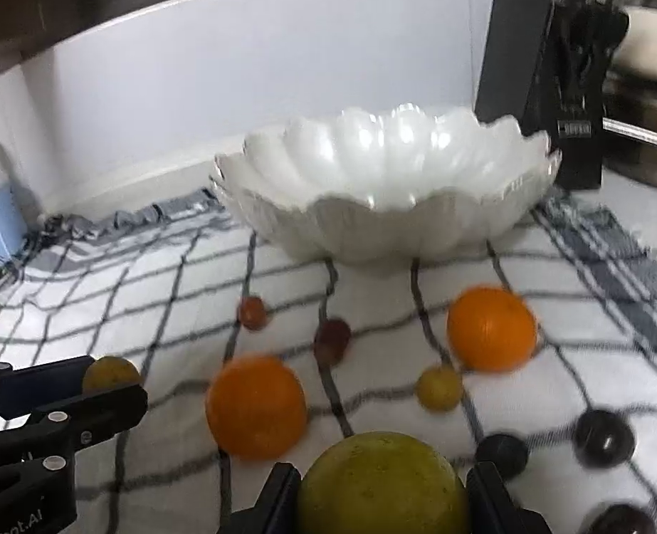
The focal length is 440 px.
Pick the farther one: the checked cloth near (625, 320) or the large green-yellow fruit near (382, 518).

the checked cloth

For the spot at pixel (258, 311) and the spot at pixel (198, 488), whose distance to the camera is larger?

the spot at pixel (258, 311)

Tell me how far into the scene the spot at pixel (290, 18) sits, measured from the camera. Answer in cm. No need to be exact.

45 centimeters

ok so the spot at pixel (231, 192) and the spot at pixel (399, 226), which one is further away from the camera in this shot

the spot at pixel (231, 192)

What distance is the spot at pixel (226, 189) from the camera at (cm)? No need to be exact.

31 centimeters

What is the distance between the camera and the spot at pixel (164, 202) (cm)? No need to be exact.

49 centimeters

